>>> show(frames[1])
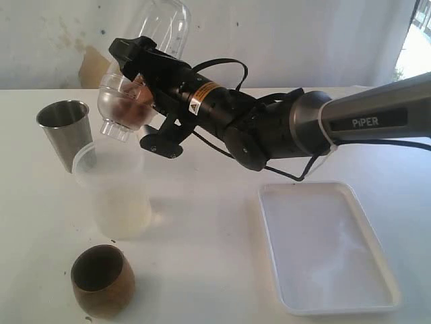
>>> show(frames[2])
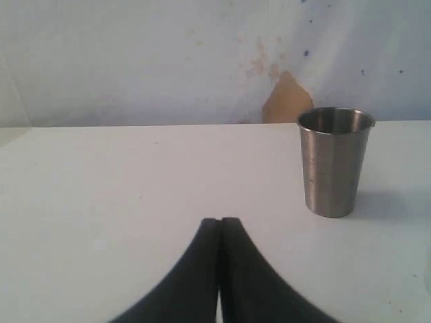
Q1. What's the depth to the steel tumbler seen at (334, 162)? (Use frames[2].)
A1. ~15.3 inches

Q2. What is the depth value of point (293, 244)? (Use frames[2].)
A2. ~15.6 inches

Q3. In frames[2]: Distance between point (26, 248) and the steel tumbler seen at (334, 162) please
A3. ~15.1 inches

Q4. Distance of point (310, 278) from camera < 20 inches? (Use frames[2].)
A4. yes

